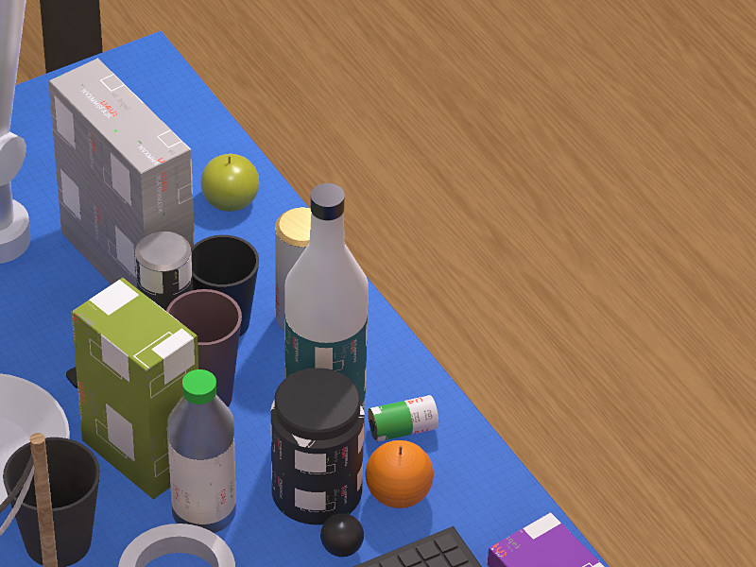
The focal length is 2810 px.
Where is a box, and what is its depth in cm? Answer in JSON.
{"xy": [130, 380], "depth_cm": 252.4}
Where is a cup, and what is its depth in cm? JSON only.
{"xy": [227, 270], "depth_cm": 276.5}
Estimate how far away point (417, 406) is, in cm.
266.4
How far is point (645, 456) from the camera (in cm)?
380.9
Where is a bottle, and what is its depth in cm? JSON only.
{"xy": [201, 455], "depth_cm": 251.3}
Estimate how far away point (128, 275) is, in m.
2.760
